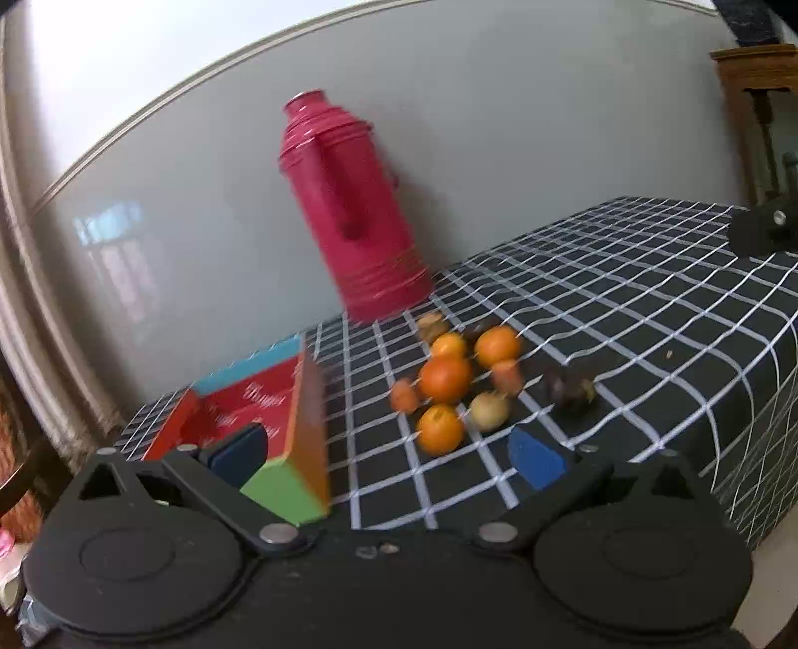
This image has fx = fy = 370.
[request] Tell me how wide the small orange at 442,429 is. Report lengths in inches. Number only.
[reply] 1.2
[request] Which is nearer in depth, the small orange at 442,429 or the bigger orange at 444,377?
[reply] small orange
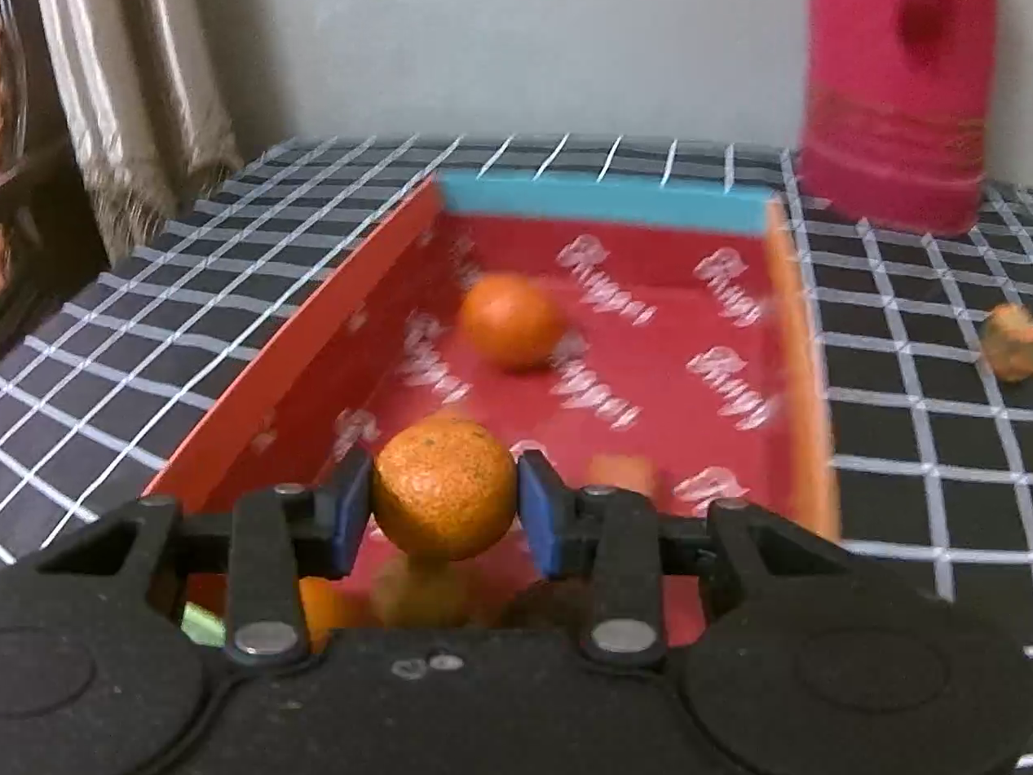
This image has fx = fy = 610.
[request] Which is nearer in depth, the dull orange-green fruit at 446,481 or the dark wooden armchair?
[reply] dull orange-green fruit
